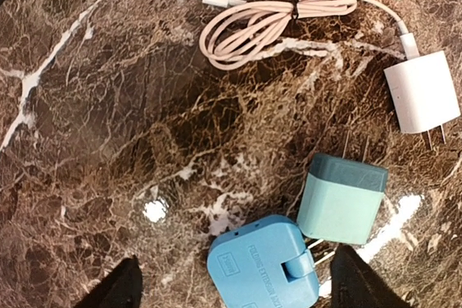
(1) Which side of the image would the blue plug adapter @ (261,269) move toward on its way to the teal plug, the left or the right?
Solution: right
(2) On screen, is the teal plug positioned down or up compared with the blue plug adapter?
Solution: up
